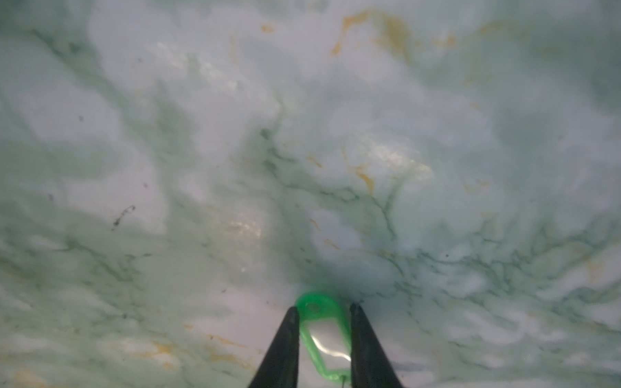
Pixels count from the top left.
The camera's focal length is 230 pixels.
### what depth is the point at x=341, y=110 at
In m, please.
0.075 m from the camera.

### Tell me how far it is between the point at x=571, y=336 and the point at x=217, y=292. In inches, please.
Looks like 6.4 in.

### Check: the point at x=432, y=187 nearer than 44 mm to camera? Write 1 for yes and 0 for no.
0

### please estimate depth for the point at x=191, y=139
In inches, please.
About 3.1 in from the camera.

